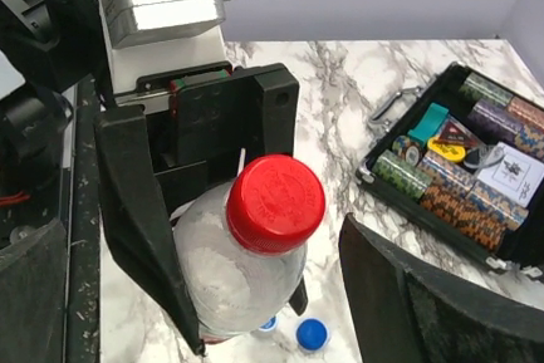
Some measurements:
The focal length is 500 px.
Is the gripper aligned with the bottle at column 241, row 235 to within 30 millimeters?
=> yep
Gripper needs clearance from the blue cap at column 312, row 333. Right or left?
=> left
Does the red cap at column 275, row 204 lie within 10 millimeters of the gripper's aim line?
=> nope
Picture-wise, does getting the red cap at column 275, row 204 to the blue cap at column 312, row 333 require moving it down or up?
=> down
